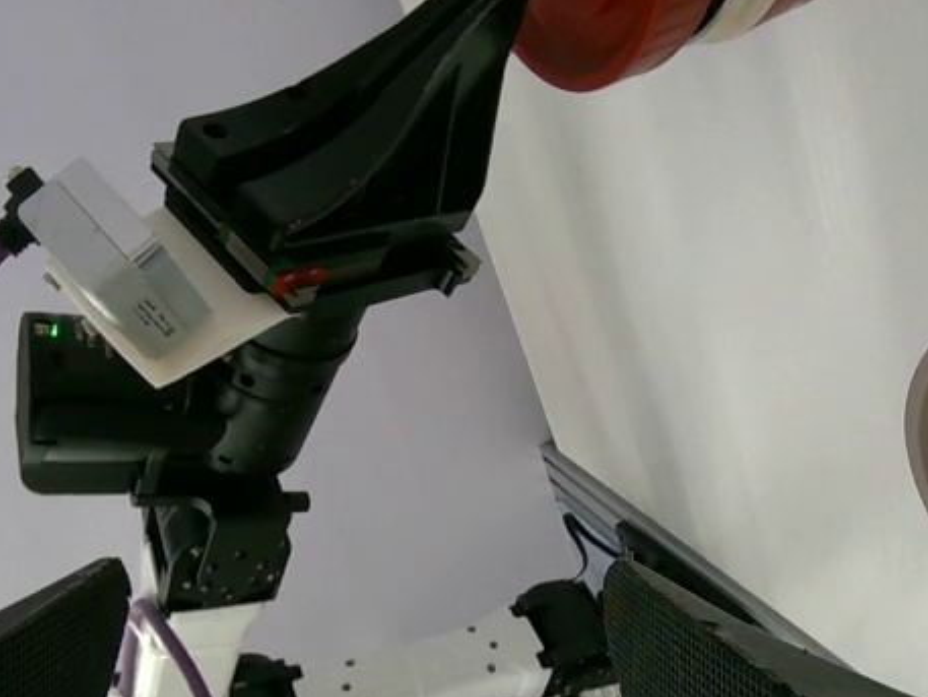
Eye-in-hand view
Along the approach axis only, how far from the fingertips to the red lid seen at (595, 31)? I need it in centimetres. Something like 17.7 cm.
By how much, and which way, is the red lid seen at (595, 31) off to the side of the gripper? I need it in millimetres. Maybe 71 mm right.
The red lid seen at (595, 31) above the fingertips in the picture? Yes.
